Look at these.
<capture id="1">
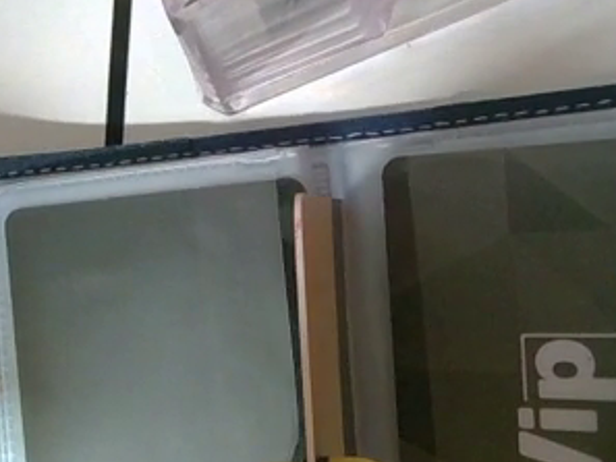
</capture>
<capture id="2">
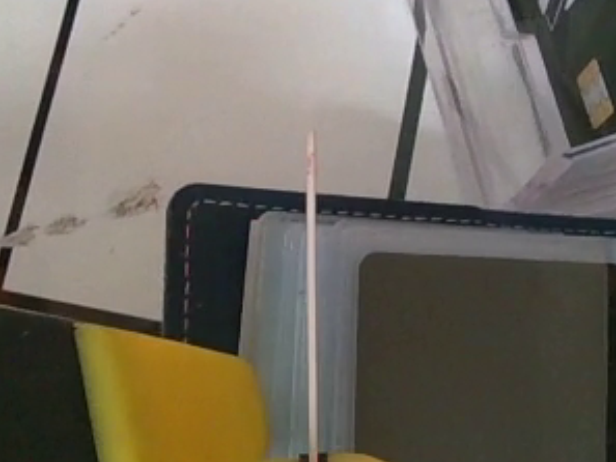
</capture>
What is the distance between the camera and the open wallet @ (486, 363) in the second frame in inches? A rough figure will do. about 6 inches
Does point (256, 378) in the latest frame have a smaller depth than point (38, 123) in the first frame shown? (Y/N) Y
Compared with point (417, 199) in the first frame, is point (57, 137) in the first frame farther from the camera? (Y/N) Y
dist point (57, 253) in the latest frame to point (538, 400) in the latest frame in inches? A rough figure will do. about 5 inches
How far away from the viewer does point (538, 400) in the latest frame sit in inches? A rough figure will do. about 6 inches
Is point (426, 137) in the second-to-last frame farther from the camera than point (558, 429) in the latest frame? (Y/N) N
